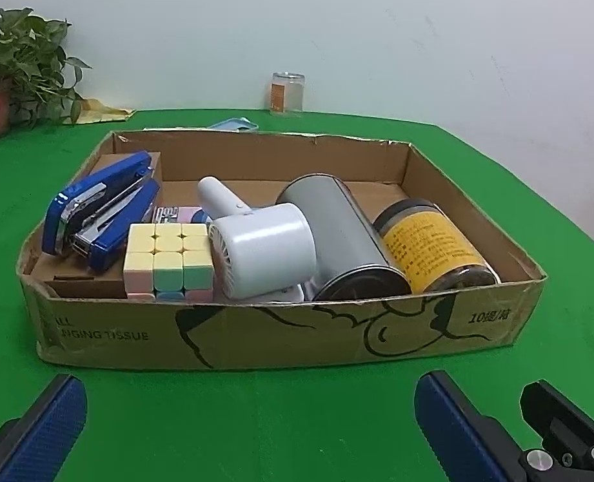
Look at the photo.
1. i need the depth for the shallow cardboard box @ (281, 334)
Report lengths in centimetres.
around 28.5 centimetres
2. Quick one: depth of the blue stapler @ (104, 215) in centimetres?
around 31.3 centimetres
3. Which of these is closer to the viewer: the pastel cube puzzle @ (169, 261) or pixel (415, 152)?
the pastel cube puzzle @ (169, 261)
